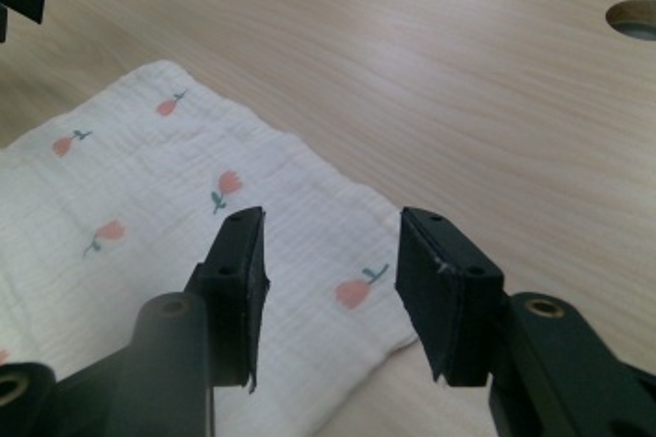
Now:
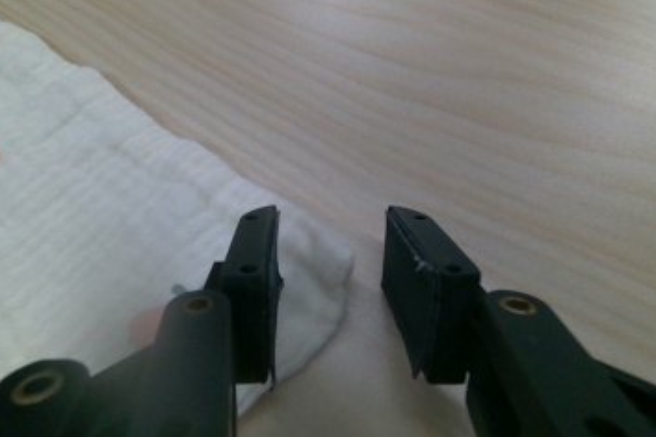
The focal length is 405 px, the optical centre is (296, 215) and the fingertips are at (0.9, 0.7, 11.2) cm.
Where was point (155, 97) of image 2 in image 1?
[338, 156]
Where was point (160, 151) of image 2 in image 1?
[346, 190]
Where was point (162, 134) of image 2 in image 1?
[346, 180]
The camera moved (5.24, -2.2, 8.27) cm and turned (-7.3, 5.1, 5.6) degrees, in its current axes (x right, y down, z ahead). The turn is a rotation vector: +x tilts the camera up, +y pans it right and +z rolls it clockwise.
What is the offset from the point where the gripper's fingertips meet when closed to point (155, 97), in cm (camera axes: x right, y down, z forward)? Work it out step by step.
In image 1: (338, 156)
Lens distortion: small
Corrected for the turn = (338, 156) rotated by (7.3, -5.1, -5.6) degrees = (294, 100)
Disparity in x = 294 - 155 = 139 px
Pixels from centre = 294 - 296 = -2 px
Depth = (focal length * move right - pixels from centre * move ahead) / disparity = (405 * 5.24 - (-2) * 8.27) / 139 = (2122.2 - (-16.54)) / 139 = 2138.74 / 139 = 15.4 cm
Right of the camera = (x - centre x) * depth / focal length = (155 - 296) * 15.4 / 405 = -5.4 cm
Down from the camera = (y - centre y) * depth / focal length = (97 - 215) * 15.4 / 405 = -4.5 cm
From the fingertips = (right, down, depth) - fingertips = (-5.4, -4.5, 15.4) - (0.9, 0.7, 11.2) = (-6.3, -5.2, 4.2) cm
Is that point where the fingertips would close? no
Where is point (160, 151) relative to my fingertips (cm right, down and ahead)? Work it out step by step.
In image 1: (346, 190)
Lens distortion: small
Corrected for the turn = (346, 190) rotated by (7.3, -5.1, -5.6) degrees = (305, 135)
Disparity in x = 305 - 160 = 145 px
Pixels from centre = 305 - 296 = 9 px
Depth = (focal length * move right - pixels from centre * move ahead) / disparity = (405 * 5.24 - 9 * 8.27) / 145 = (2122.2 - 74.43) / 145 = 2047.77 / 145 = 14.1 cm
Right of the camera = (x - centre x) * depth / focal length = (160 - 296) * 14.1 / 405 = -4.7 cm
Down from the camera = (y - centre y) * depth / focal length = (151 - 215) * 14.1 / 405 = -2.2 cm
From the fingertips = (right, down, depth) - fingertips = (-4.7, -2.2, 14.1) - (0.9, 0.7, 11.2) = (-5.6, -2.9, 2.9) cm
Is that point where the fingertips would close? no
